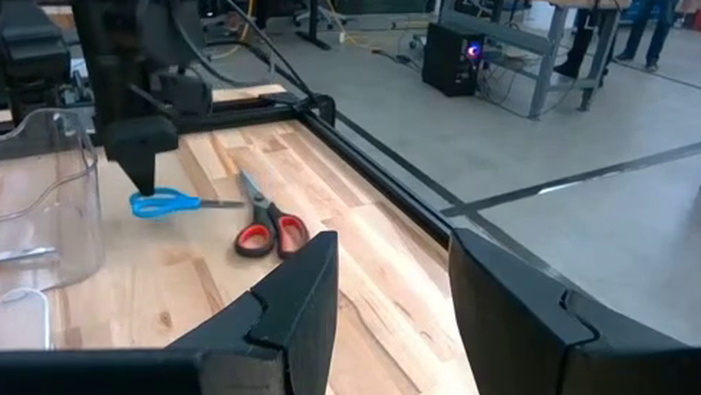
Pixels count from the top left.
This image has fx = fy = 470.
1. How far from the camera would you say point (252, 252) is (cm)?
46.1 centimetres
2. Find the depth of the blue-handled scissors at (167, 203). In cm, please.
49.6 centimetres
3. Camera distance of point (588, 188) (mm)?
2476 millimetres
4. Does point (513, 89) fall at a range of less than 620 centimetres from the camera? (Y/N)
Y
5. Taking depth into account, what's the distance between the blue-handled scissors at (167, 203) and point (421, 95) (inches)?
129.4 inches
